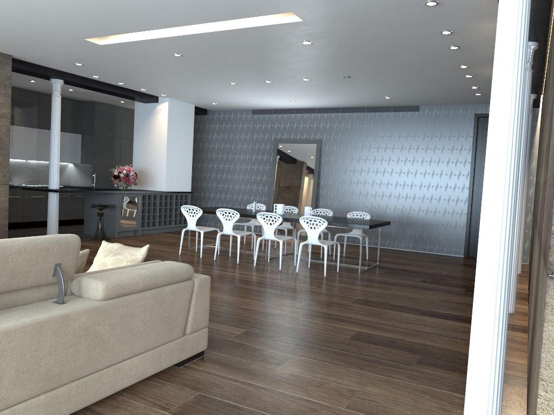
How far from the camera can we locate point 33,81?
9427 mm

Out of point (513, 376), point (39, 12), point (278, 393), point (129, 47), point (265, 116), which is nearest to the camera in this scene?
point (278, 393)

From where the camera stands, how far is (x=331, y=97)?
31.0 feet

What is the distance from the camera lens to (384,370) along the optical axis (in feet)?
11.1

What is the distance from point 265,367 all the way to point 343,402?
26.6 inches

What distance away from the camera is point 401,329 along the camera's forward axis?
439 cm

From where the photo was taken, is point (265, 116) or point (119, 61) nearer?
point (119, 61)

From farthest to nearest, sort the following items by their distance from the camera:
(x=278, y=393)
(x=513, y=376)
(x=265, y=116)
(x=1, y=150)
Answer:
(x=265, y=116) → (x=1, y=150) → (x=513, y=376) → (x=278, y=393)

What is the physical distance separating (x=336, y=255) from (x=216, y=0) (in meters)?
5.27

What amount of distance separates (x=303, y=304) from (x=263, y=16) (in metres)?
3.17

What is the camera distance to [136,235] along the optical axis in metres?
10.0

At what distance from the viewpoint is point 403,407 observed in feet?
9.26

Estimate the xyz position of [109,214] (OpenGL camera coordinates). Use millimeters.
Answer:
(-3341, -146, -9574)

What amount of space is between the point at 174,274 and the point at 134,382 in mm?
676

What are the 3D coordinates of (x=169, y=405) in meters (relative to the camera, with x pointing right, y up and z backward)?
(-0.61, -1.11, -2.70)

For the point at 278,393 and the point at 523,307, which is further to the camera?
the point at 523,307

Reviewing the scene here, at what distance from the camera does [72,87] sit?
9.91m

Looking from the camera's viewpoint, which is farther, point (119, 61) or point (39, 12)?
point (119, 61)

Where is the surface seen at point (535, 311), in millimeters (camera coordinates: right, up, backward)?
(1497, -604, -2780)

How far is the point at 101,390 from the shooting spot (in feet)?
8.56

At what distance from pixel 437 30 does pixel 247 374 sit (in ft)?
13.3

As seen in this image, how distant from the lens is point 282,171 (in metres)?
11.2

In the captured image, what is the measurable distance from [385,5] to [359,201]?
6235mm
